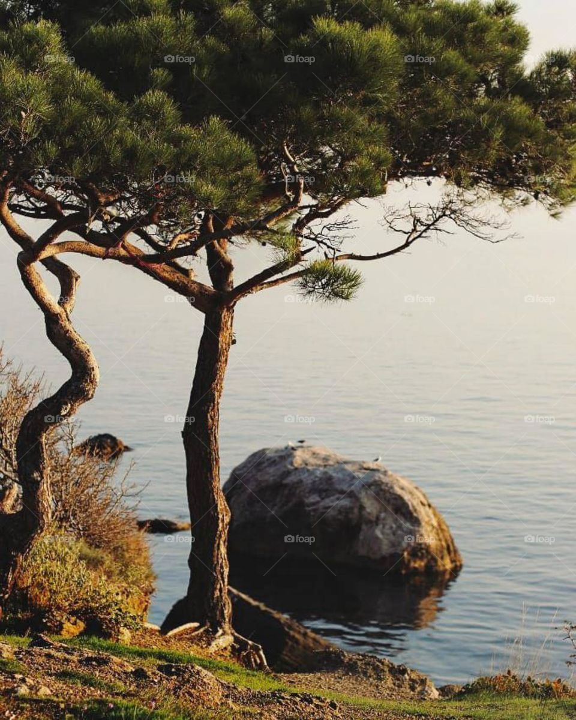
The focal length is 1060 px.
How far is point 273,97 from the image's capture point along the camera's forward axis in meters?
12.4

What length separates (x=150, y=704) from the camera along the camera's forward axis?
28.7ft

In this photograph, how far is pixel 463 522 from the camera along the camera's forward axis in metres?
24.6

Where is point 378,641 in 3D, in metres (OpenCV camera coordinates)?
(1.55, 4.83, 18.25)

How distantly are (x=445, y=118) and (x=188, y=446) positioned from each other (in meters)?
5.56

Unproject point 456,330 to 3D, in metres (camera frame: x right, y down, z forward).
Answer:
(8.30, -1.46, 52.16)

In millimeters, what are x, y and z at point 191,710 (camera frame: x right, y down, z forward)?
(-806, 2916, 8828)

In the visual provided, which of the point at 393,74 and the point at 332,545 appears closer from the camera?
the point at 393,74

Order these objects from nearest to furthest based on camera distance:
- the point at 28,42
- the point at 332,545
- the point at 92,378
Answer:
1. the point at 28,42
2. the point at 92,378
3. the point at 332,545

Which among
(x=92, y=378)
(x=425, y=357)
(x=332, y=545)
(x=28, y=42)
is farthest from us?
(x=425, y=357)

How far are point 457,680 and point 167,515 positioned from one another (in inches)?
376

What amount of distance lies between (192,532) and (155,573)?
12.6ft

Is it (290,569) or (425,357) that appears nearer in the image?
(290,569)

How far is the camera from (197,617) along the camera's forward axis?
14586 millimetres

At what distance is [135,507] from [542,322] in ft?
161

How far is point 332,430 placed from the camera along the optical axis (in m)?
31.2

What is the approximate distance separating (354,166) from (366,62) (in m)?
1.36

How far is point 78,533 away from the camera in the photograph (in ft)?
54.0

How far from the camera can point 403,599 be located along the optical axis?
19953 mm

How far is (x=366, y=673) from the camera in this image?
48.9 ft

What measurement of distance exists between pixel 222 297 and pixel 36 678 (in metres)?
6.70

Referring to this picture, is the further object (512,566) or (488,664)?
(512,566)

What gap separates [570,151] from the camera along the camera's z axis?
14820 millimetres
